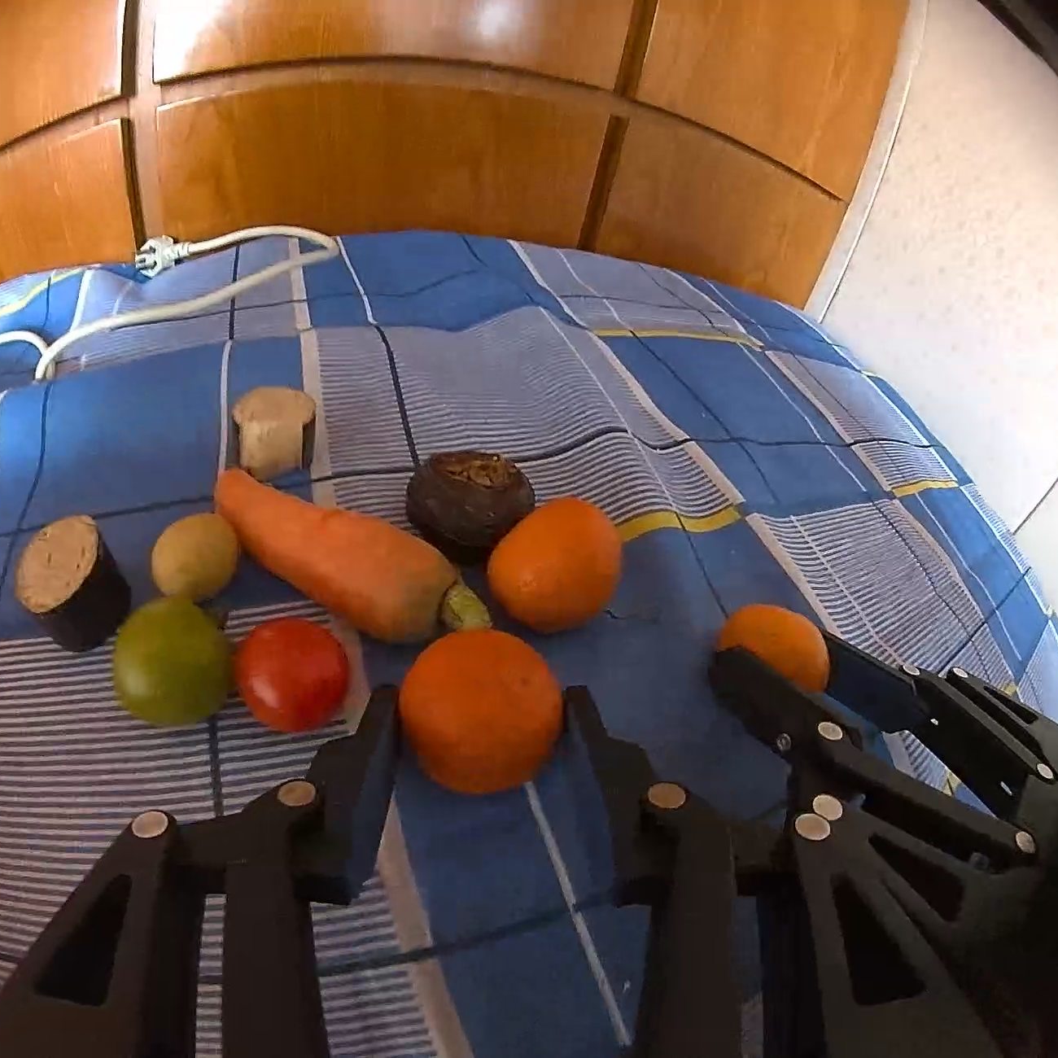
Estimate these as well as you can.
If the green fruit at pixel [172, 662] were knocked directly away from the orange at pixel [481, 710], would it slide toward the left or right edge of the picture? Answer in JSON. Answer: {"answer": "left"}
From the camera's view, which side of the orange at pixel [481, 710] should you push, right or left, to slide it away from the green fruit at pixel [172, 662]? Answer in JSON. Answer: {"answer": "left"}
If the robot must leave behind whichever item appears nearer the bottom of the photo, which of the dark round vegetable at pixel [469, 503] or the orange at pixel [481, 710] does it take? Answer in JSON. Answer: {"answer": "the dark round vegetable"}
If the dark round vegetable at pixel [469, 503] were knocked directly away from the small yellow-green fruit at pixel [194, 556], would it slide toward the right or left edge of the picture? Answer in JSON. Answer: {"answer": "right"}
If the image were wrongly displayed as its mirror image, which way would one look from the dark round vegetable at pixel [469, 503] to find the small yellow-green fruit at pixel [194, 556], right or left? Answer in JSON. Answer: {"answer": "right"}
